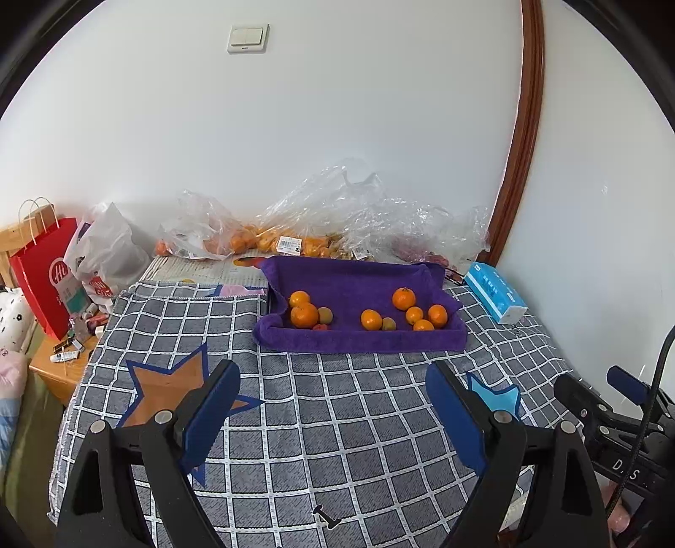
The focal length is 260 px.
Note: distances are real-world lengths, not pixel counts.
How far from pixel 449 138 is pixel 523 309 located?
1.547 ft

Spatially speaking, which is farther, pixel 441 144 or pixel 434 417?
pixel 441 144

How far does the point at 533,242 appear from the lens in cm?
58.3

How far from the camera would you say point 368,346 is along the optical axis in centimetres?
36.7

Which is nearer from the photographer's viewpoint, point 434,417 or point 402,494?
point 402,494

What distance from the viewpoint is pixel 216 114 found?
442 millimetres

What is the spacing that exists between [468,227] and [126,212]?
93.7 centimetres

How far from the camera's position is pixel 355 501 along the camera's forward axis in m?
0.197

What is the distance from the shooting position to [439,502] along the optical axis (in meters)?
0.196

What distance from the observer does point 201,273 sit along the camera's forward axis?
464 millimetres

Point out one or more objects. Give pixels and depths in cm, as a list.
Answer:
- bench (329, 421): 27.2 cm
- tray (359, 337): 35.8 cm

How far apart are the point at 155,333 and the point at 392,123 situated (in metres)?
0.659

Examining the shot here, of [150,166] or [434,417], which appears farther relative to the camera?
[150,166]

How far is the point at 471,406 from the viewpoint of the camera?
7.5 cm

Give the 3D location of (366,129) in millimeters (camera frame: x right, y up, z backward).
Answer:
(80, 388, -523)

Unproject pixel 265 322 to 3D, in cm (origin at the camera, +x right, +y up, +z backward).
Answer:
(-9.1, -3.9, -33.9)

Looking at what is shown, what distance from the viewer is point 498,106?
493 millimetres

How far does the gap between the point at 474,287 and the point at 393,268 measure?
205mm
